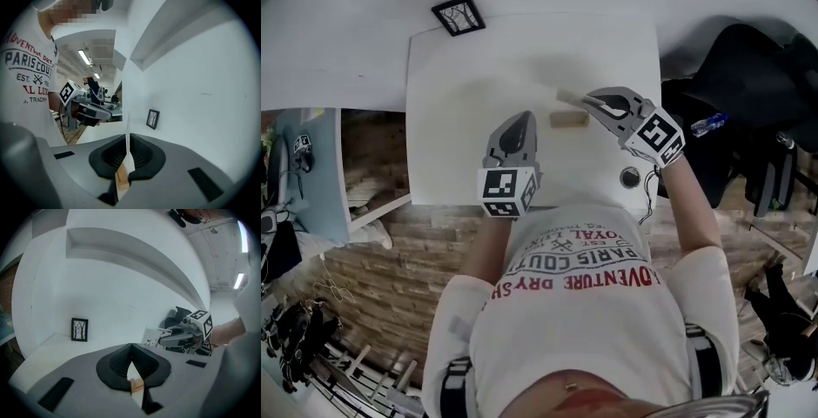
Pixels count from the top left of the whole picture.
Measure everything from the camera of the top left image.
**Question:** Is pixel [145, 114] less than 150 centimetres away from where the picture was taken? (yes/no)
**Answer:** Yes.

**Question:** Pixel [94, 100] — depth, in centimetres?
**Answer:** 131.4 centimetres.

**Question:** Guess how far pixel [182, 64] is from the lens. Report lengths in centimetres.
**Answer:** 24.0 centimetres.

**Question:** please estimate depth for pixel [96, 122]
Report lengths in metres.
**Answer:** 0.206 metres.

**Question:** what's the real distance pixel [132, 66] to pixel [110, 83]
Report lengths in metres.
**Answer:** 4.208 metres.

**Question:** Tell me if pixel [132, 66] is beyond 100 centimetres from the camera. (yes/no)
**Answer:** No.

